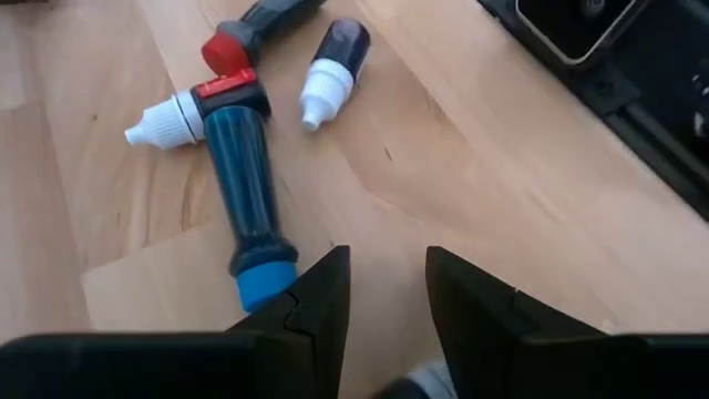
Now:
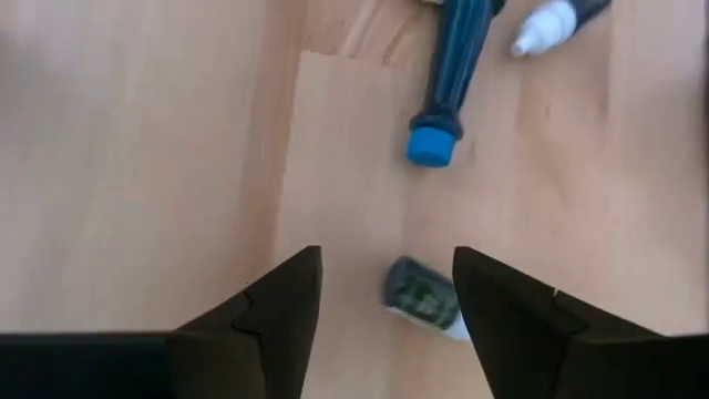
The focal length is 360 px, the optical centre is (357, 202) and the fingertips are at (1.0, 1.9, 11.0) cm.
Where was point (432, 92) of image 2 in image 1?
[237, 229]
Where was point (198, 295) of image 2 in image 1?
out of view
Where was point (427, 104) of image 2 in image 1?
[238, 242]
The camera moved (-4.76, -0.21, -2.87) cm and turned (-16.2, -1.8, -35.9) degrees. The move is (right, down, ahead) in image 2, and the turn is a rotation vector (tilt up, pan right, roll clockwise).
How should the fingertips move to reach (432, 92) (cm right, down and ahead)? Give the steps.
Same point in image 1: (237, 229)
Lens distortion: small
With the camera's turn undone = (237, 229) rotated by (16.2, 1.8, 35.9) degrees = (283, 57)
Disparity in x = 283 - 432 = -149 px
Pixels from centre = 283 - 357 = -74 px
Depth = (focal length × move right - pixels from centre × move ahead) / disparity = (360 × (-4.76) - (-74) × (-2.87)) / (-149) = (-1713.6 - 212.38) / (-149) = -1925.98 / (-149) = 12.9 cm
Right of the camera = (x - centre x) × depth / focal length = (432 - 357) × 12.9 / 360 = 2.7 cm
Down from the camera = (y - centre y) × depth / focal length = (92 - 202) × 12.9 / 360 = -3.9 cm
Offset = (right, down, depth) - fingertips = (2.7, -3.9, 12.9) - (1.0, 1.9, 11.0) = (1.7, -5.8, 1.9) cm
Would closing now pinch that exact spot? no
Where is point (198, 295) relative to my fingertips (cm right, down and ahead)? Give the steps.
Same point in image 1: out of view, so can't triangulate
Estimated depth ≈ 11.9 cm
Right of the camera = (x - centre x) × depth / focal length = (198 - 357) × 11.9 / 360 = -5.3 cm
Down from the camera = (y - centre y) × depth / focal length = (295 - 202) × 11.9 / 360 = 3.1 cm
Offset = (right, down, depth) - fingertips = (-5.3, 3.1, 11.9) - (1.0, 1.9, 11.0) = (-6.3, 1.2, 0.9) cm
Would closing now pinch that exact spot? no
